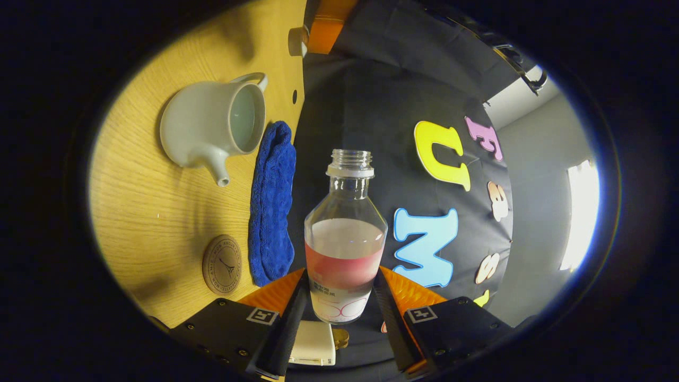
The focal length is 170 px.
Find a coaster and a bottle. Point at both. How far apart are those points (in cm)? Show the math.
Coaster: pixel (220, 256), depth ~ 14.1 cm
Bottle: pixel (345, 224), depth ~ 9.8 cm
Difference in the image plane ~ 14.6 cm
Depth difference = 14.1 - 9.8 = 4.3 cm
Distance = sqrt(difference in the image plane**2 + depth difference**2) = sqrt(14.6**2 + 4.3**2) = 15.2 cm
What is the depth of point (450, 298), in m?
0.489
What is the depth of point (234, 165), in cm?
19.0
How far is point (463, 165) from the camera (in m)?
0.648
